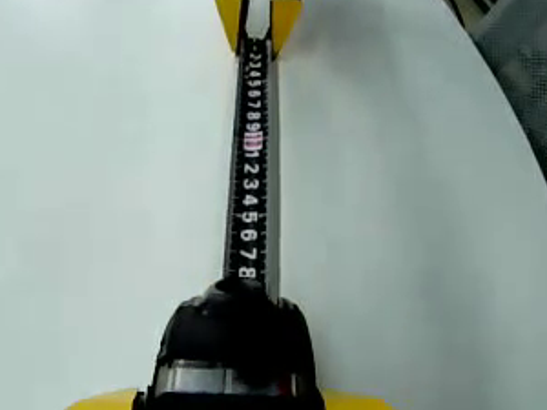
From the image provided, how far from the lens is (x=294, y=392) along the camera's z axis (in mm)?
85

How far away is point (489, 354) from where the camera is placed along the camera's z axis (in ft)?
0.554

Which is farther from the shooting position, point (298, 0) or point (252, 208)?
point (298, 0)

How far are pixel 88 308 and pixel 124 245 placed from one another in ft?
0.131

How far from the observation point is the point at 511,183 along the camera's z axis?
0.227m

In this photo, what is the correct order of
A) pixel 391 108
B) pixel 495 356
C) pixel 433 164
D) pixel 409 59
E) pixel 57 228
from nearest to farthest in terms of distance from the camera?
pixel 495 356, pixel 57 228, pixel 433 164, pixel 391 108, pixel 409 59

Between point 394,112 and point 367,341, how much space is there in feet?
0.514

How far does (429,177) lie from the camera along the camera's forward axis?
22.6 centimetres

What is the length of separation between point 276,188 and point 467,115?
160 mm

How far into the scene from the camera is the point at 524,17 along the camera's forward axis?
266 mm

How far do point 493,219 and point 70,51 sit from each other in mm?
355

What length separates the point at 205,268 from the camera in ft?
0.625

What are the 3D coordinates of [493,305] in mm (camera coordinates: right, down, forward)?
(121, 54, 183)

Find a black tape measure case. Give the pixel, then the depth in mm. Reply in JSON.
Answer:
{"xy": [228, 401], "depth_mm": 80}

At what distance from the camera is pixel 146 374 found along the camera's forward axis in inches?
6.33

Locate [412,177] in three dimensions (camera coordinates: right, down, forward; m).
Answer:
(0.085, -0.017, 0.225)

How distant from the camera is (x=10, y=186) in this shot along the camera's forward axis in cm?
21.4

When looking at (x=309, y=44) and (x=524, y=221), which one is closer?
(x=524, y=221)
